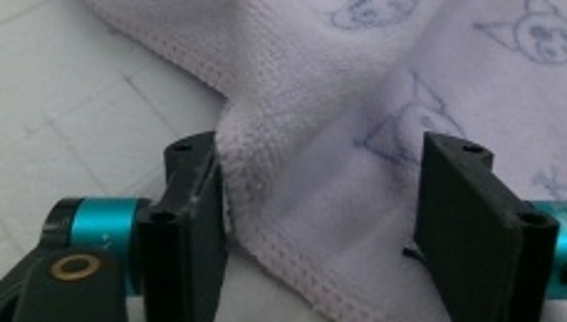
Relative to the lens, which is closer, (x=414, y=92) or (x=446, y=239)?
(x=446, y=239)

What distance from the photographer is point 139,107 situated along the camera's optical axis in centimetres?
12.2

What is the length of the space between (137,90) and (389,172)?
61 mm

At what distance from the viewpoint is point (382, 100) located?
0.114 m

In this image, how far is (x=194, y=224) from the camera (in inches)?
2.79

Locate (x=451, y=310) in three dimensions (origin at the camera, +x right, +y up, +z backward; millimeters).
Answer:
(26, -23, -83)

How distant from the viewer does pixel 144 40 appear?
0.382ft

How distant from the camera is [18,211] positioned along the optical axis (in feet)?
0.351

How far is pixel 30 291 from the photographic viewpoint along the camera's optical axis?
62mm

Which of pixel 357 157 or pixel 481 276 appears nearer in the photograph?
pixel 481 276

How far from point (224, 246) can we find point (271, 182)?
13mm

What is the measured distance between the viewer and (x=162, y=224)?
6.9 cm

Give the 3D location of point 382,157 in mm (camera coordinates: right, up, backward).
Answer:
(19, 1, -104)

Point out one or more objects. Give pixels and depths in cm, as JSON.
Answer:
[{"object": "stitched hem", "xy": [328, 293], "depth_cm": 9.0}]

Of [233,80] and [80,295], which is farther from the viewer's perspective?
[233,80]

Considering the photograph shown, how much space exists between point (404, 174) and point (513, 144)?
29mm

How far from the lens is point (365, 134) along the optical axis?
0.107 metres
